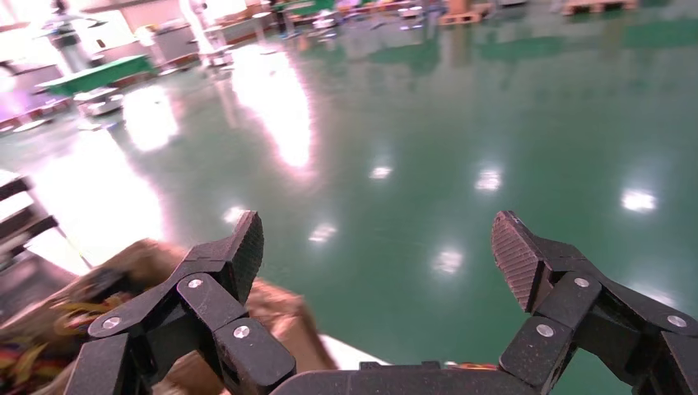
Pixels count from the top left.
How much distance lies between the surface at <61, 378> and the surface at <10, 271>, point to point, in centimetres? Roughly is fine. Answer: That's roughly 153 centimetres.
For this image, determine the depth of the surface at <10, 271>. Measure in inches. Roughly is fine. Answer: Close to 54 inches.
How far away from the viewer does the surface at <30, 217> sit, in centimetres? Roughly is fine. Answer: Roughly 91 centimetres.
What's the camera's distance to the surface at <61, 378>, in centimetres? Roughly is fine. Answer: The camera is 30 centimetres from the surface at <61, 378>.
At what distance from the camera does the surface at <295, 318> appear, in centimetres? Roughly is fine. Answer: 29 centimetres or so.
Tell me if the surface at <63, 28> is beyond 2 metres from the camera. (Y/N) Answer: Y
